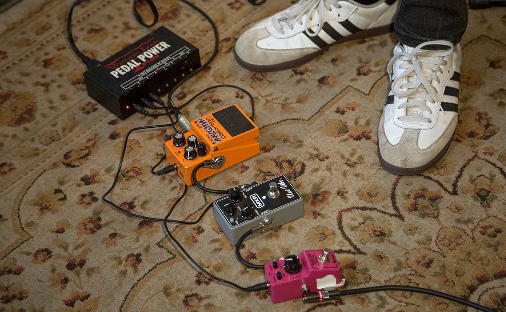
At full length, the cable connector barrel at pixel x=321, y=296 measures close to 44 mm.
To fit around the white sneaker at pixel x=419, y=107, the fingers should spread 95 mm.
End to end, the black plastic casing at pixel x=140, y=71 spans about 166 mm.
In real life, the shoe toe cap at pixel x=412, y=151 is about 94 mm long.
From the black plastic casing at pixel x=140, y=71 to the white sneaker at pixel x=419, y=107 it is 395 mm.
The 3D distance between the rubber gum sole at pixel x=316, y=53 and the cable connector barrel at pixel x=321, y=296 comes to 417 mm.
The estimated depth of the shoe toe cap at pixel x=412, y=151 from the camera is 917 mm.
